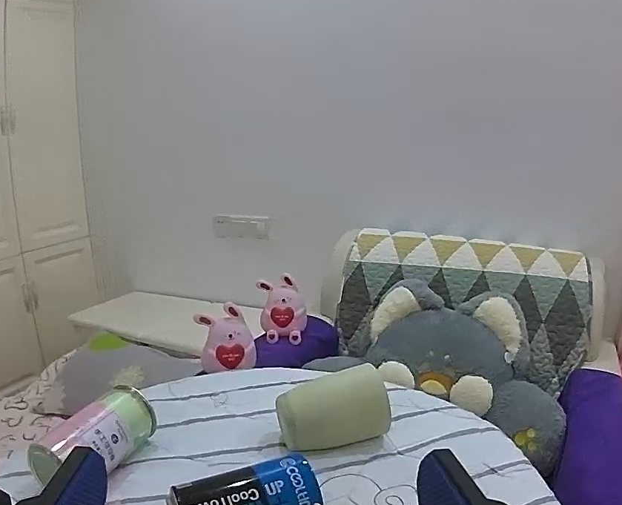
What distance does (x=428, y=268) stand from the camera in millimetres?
1158

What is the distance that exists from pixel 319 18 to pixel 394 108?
1.295 feet

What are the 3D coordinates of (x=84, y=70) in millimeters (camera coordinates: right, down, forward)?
(-1062, -944, 1926)

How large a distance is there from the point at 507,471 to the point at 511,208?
93.4 cm

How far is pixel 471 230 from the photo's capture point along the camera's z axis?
124.5cm

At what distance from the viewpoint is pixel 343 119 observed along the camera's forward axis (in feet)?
4.52

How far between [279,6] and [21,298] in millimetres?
1637

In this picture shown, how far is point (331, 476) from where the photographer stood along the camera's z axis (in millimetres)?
390

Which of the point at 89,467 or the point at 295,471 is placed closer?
the point at 89,467

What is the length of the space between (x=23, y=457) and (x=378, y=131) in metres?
1.22

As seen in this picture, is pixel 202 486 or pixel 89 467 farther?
pixel 202 486

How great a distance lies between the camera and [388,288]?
46.09 inches

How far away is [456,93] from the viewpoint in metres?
1.19

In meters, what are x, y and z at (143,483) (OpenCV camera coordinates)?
(-0.158, 0.216, 0.372)

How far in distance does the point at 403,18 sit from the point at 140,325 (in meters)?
1.34

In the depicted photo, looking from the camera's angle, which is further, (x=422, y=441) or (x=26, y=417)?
(x=26, y=417)

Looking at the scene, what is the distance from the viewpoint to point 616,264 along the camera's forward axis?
1045 millimetres

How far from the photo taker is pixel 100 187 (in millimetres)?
1996

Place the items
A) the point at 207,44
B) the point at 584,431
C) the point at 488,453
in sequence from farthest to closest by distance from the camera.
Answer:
1. the point at 207,44
2. the point at 584,431
3. the point at 488,453

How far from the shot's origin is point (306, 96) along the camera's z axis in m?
1.42

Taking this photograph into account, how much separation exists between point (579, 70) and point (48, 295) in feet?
7.41

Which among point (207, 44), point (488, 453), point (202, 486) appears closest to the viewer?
point (202, 486)

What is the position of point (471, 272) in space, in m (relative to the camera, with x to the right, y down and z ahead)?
(0.406, 0.039, 1.107)
